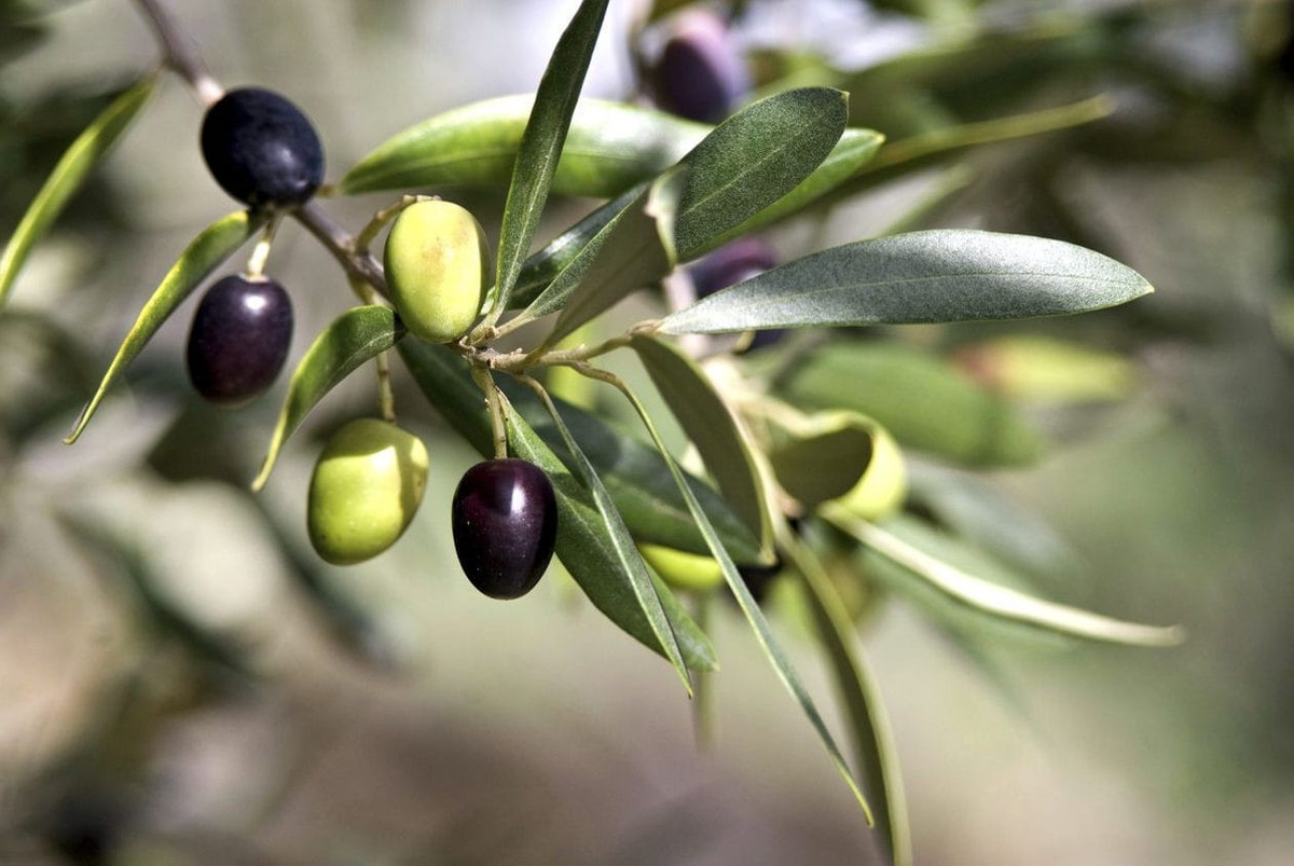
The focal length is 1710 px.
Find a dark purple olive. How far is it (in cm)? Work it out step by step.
Location: (505, 525)
Opposite edges: (504, 596), (506, 458)
Apparent size = sqrt((506 - 504)**2 + (596 - 458)**2) = 138 px
Actual size ~ 1.8 cm
Distance = focal length * actual size / apparent size = 1710 * 1.8 / 138 = 22.3 cm
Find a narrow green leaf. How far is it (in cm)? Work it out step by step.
Location: (918, 285)
Opposite edges: (661, 324), (1143, 277)
Apparent size = sqrt((1143 - 661)**2 + (324 - 277)**2) = 484 px
Actual size ~ 6.2 cm
Distance = focal length * actual size / apparent size = 1710 * 6.2 / 484 = 21.9 cm
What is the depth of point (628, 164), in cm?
26.5
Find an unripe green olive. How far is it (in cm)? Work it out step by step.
Location: (365, 490)
Opposite edges: (331, 562), (395, 426)
Apparent size = sqrt((395 - 331)**2 + (562 - 426)**2) = 150 px
Actual size ~ 2.1 cm
Distance = focal length * actual size / apparent size = 1710 * 2.1 / 150 = 23.9 cm
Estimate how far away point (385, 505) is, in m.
0.24
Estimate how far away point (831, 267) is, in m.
0.23
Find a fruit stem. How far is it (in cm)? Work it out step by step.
Location: (493, 408)
Opposite edges: (479, 363), (505, 456)
Apparent size = sqrt((505 - 479)**2 + (456 - 363)**2) = 97 px
Actual size ~ 1.3 cm
Distance = focal length * actual size / apparent size = 1710 * 1.3 / 97 = 22.9 cm
